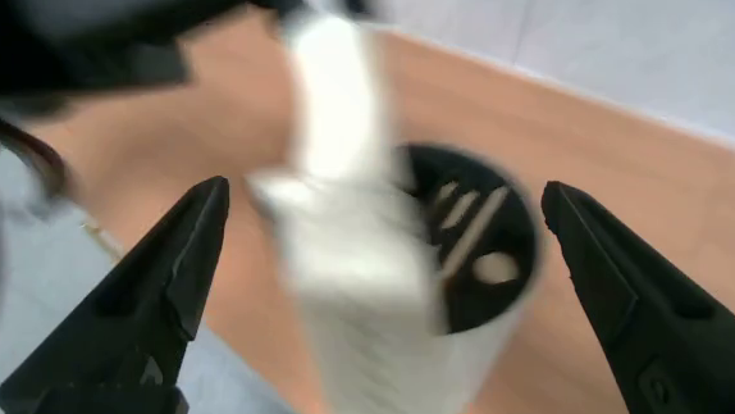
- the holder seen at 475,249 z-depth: 0.239 m.
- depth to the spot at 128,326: 0.068 m.
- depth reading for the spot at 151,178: 0.575 m.
